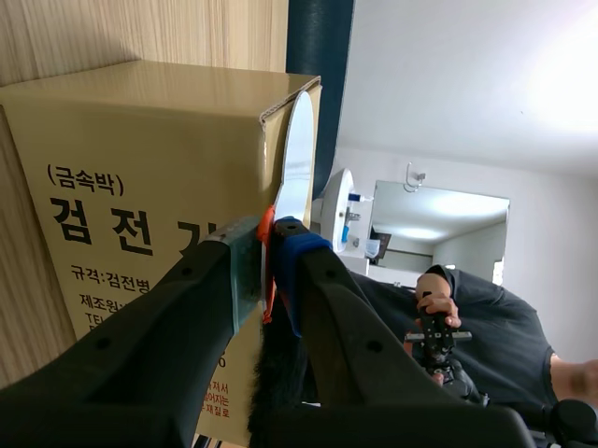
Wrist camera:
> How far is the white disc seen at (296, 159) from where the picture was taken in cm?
15.1 cm
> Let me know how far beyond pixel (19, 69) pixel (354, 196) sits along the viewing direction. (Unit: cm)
243.5 cm
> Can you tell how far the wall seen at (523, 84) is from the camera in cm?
164.0 cm
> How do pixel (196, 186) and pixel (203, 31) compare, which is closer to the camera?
Pixel (196, 186)
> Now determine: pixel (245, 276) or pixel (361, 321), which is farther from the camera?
Pixel (245, 276)
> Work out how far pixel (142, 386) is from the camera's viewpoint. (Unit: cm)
6.0 cm
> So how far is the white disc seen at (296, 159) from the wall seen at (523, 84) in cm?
189.0 cm
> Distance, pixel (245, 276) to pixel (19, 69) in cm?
12.2 cm
